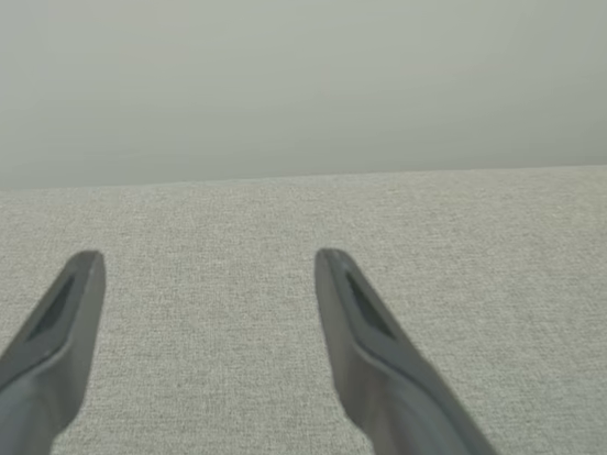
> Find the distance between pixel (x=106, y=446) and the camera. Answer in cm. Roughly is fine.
24 centimeters
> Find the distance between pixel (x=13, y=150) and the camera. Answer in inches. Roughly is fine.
26 inches
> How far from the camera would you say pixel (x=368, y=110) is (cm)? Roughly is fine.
67 centimeters
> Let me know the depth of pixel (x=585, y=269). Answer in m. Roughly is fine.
0.37 meters
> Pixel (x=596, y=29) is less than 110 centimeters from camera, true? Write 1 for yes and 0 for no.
1
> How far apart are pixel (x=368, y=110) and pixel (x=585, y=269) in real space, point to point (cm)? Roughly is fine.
36 centimeters
